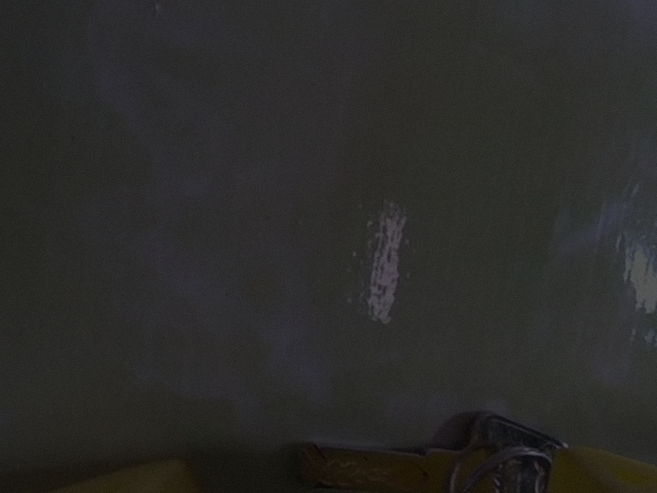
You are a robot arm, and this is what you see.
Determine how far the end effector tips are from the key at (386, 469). ~0.3 in
